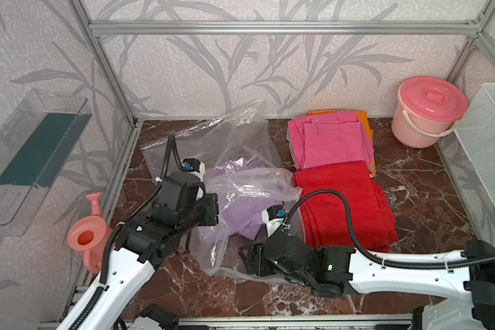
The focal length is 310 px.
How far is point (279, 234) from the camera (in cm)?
59.0
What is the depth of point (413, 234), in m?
0.93
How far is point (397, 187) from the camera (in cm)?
103.6
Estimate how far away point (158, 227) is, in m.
0.53
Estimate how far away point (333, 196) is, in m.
0.68
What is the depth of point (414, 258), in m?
0.49
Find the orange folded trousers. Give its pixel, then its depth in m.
(366, 124), 1.146 m
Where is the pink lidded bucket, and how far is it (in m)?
(418, 124), 1.026 m
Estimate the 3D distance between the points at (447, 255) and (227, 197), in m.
0.52
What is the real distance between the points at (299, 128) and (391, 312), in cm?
59.6
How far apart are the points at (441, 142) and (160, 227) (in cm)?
110.7
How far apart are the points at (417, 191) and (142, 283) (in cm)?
87.2
